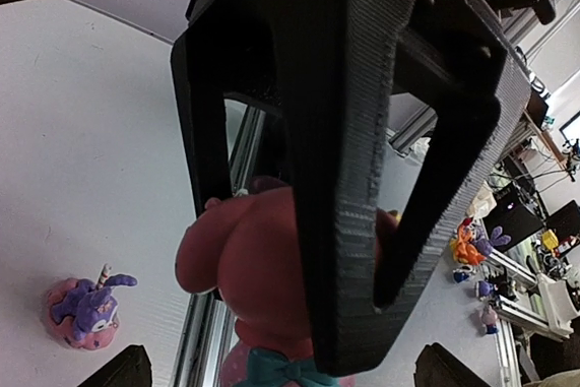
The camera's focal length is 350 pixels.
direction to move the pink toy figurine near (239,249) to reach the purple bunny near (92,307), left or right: left
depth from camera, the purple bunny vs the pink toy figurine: farther
